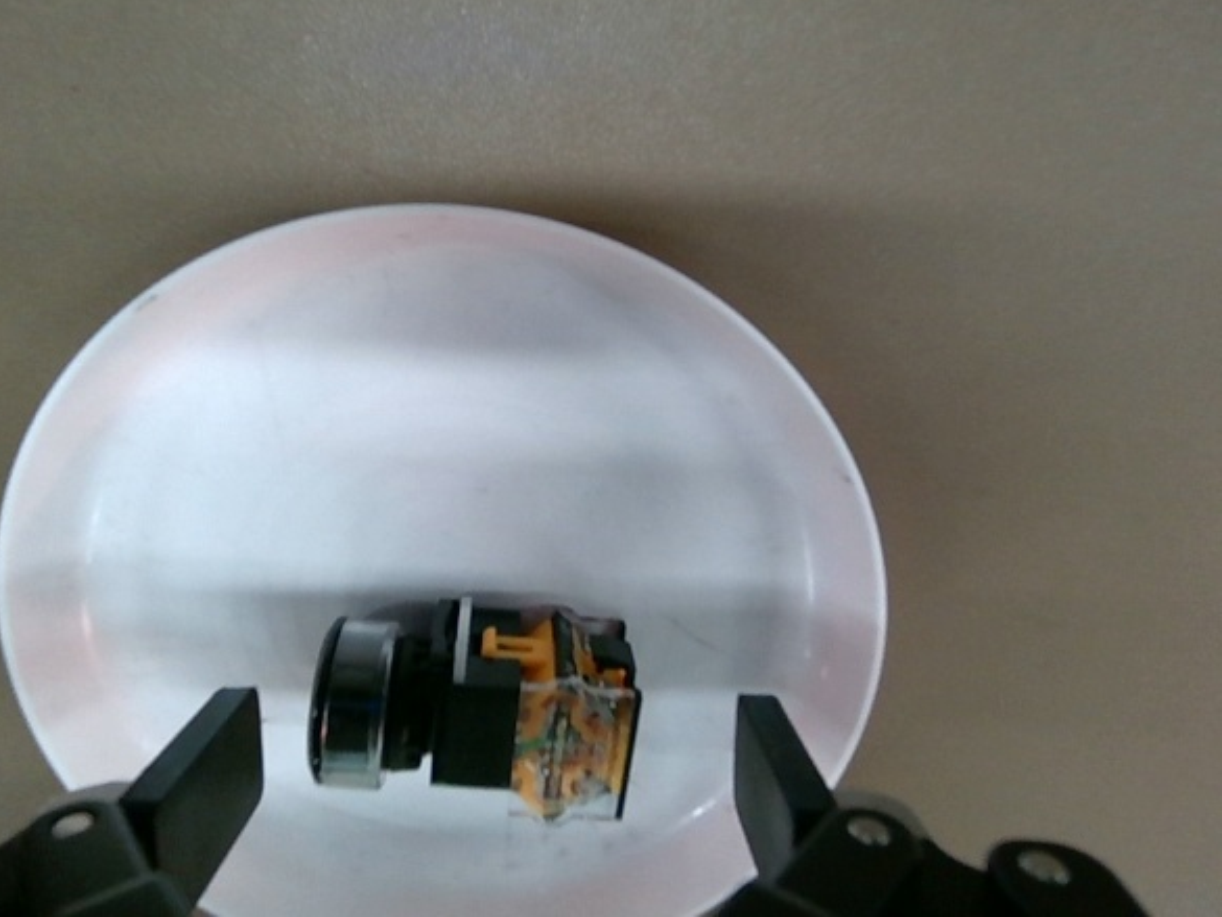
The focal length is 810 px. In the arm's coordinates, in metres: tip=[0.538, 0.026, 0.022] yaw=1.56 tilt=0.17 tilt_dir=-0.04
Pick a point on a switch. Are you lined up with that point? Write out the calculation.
Switch: at (481, 719)
Spot straight below the gripper: (506, 713)
Offset right in the image ≈ -0.005 m
Offset up in the image ≈ -0.001 m
Image right, in the arm's axes = (cos(yaw), sin(yaw)) = (cos(1.56), sin(1.56)) = (0.011, 1.000)
Image up, in the arm's axes = (-sin(yaw), cos(yaw)) = (-1.000, 0.011)
Move = offset right × image right + offset up × image up = -0.005 × (0.011, 1.000) + (-0.001) × (-1.000, 0.011) = (0.001, -0.005) m
Goal = tip + move = (0.538, 0.026) + (0.001, -0.005) = (0.539, 0.021) m
Length of the move = √(0.001² + (-0.005)²) = 0.005 m
Lined up (within 0.02 m)? 0.005 < 0.02, so yes
